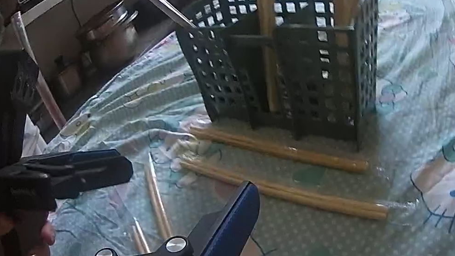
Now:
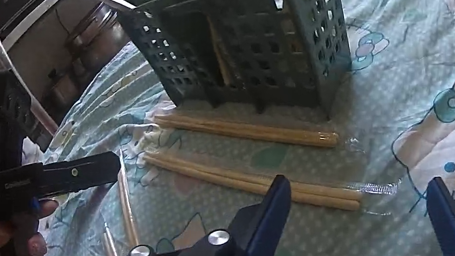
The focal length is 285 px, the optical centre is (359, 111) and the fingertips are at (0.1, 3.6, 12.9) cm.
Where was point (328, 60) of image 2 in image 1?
[365, 105]
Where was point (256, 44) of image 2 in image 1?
[312, 84]
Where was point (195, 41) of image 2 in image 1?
[250, 69]
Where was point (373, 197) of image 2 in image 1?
[396, 211]
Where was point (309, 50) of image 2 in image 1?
[358, 97]
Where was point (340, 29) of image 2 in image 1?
[373, 80]
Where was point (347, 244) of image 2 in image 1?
[375, 245]
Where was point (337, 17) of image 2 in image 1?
[373, 70]
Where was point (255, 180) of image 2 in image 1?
[301, 193]
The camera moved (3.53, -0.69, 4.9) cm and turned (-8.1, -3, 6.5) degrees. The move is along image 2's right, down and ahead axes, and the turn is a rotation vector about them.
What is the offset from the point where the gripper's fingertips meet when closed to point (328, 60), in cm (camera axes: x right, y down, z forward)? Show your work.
Match in image 1: (365, 105)
Lens distortion: small
With the camera's turn undone = (365, 105) rotated by (8.1, 3, -6.5) degrees = (377, 63)
Disparity in x = 377 − 328 = 49 px
Pixels from centre = 377 − 359 = 18 px
Depth = (focal length × move right − pixels from centre × move ahead) ÷ disparity = (285 × 3.53 − 18 × 4.9) ÷ 49 = (1006.05 − 88.2) ÷ 49 = 917.85 ÷ 49 = 18.7 cm
Right of the camera = (x − centre x) × depth ÷ focal length = (328 − 359) × 18.7 ÷ 285 = -2.0 cm
Down from the camera = (y − centre y) × depth ÷ focal length = (60 − 111) × 18.7 ÷ 285 = -3.3 cm
Offset = (right, down, depth) − fingertips = (-2.0, -3.3, 18.7) − (0.1, 3.6, 12.9) = (-2.1, -6.9, 5.8) cm
Would closing now pinch that exact spot? no
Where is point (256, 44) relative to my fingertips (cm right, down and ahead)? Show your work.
Match in image 1: (312, 84)
Lens distortion: too large to triangulate
Depth by eye ≈ 16.4 cm
Right of the camera ≈ -6.3 cm
Down from the camera ≈ -4.1 cm
Offset = (right, down, depth) − fingertips = (-6.3, -4.1, 16.4) − (0.1, 3.6, 12.9) = (-6.4, -7.7, 3.5) cm
Would closing now pinch that exact spot? no
